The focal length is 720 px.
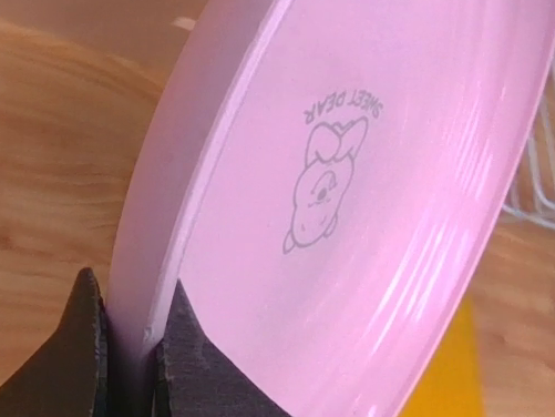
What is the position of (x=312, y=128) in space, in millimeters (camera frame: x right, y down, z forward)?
(8, -19, 175)

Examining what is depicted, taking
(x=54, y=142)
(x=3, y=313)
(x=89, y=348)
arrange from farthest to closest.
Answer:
(x=54, y=142) → (x=3, y=313) → (x=89, y=348)

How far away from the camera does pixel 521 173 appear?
58.7 centimetres

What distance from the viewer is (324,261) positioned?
0.665 ft

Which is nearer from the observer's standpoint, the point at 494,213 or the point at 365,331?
the point at 365,331

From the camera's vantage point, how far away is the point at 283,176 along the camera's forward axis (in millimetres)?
172

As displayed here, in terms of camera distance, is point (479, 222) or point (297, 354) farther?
point (479, 222)

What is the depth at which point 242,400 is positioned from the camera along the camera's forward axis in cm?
8.5

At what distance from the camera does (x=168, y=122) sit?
0.10 meters

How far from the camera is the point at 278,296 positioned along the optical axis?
0.617ft

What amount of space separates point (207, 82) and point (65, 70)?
261 mm

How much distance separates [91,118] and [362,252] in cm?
18.0

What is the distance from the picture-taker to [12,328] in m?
0.29

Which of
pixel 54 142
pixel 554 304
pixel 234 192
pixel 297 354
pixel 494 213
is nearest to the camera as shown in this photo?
pixel 234 192

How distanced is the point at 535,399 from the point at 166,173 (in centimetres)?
48.2

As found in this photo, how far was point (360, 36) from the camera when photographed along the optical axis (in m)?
0.18

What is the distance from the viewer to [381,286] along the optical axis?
22.3cm

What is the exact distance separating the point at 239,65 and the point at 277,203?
7.9 centimetres

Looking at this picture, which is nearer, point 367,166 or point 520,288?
point 367,166

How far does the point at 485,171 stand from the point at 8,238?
7.52 inches

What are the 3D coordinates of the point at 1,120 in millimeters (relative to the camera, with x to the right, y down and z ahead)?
(-125, -40, 309)

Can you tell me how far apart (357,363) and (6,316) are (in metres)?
0.15

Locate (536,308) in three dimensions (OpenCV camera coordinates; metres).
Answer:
(0.180, 0.071, 0.556)
